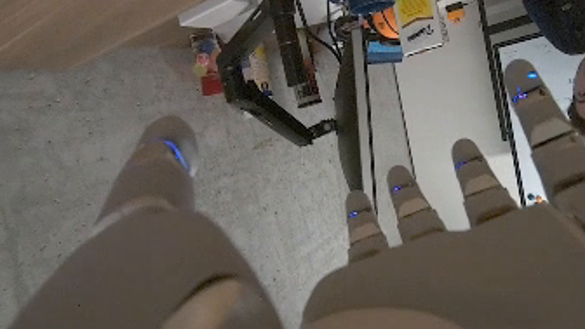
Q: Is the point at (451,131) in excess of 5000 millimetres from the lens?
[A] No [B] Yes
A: [A] No
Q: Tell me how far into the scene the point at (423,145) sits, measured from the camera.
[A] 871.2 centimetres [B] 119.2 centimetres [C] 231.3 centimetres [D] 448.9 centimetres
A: [C] 231.3 centimetres
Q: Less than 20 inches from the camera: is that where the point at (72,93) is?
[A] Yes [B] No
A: [B] No
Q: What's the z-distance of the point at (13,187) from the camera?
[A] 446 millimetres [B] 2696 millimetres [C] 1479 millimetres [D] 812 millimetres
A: [D] 812 millimetres
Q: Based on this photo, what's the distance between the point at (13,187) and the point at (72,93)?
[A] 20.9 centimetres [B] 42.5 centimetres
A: [A] 20.9 centimetres
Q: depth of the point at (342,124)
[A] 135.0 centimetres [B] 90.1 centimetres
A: [B] 90.1 centimetres
